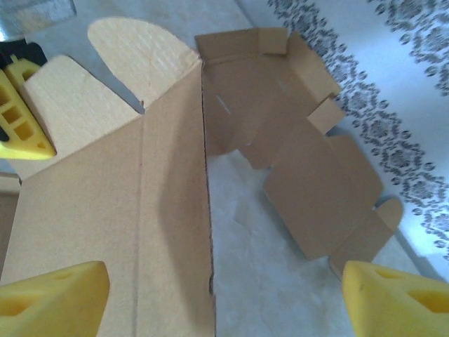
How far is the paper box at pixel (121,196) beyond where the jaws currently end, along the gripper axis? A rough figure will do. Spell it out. five centimetres
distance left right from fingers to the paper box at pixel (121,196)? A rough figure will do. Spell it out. left five centimetres
